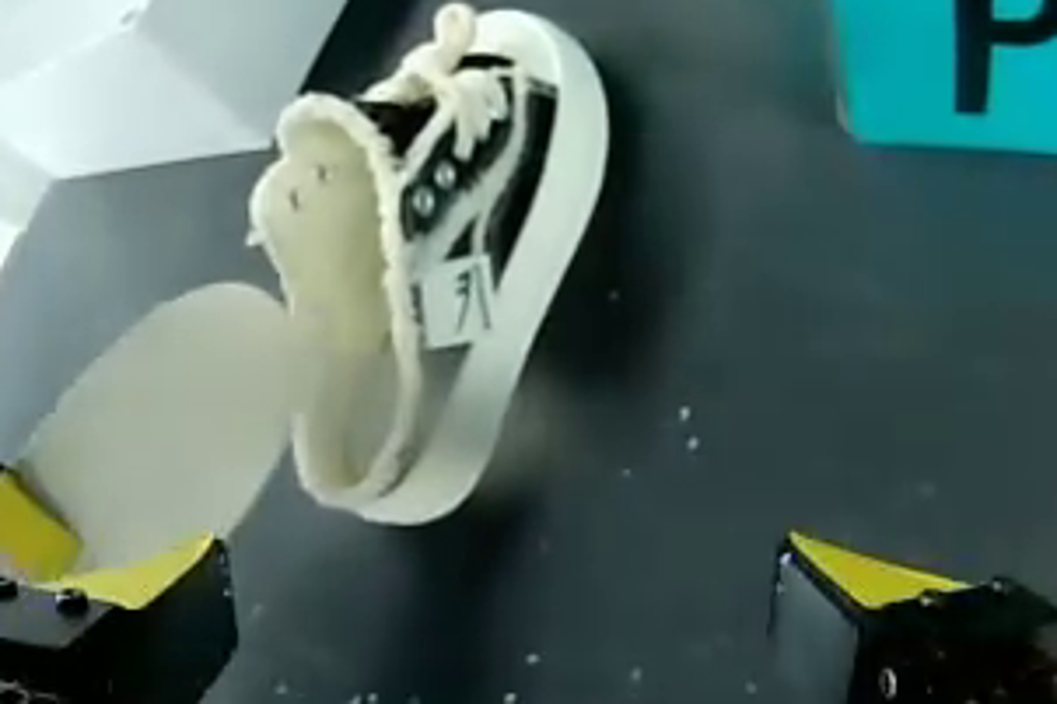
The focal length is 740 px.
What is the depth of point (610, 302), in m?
0.323
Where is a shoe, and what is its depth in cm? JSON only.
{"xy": [421, 211], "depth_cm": 27.4}
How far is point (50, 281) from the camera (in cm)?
59.9
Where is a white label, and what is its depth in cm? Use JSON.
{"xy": [453, 299], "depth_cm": 29.0}
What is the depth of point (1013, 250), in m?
0.246
